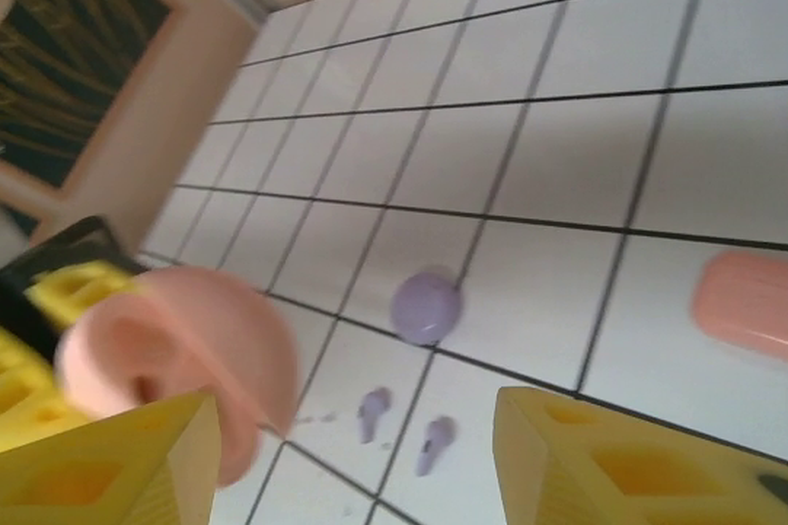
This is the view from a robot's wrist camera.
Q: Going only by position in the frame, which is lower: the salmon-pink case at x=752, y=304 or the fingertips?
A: the fingertips
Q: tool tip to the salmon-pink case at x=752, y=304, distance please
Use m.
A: 0.249
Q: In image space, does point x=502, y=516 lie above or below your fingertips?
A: below
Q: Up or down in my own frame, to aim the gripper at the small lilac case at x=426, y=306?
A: down
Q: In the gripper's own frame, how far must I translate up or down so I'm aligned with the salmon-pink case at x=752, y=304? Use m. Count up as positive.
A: -0.083
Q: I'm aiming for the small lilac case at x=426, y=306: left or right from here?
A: right
